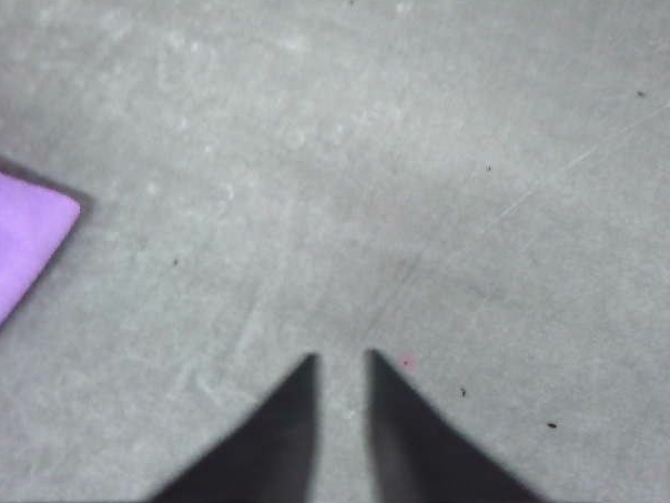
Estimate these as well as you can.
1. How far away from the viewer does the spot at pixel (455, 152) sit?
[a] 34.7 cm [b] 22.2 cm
a
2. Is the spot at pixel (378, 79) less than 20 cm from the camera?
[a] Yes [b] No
b
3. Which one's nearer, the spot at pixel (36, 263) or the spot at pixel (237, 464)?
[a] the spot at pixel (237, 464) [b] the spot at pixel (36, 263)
a
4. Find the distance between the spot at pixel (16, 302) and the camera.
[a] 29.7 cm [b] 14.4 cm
a
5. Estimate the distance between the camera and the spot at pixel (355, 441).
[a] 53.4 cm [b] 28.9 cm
b
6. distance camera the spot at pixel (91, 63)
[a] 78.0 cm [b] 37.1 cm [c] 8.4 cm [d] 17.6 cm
b
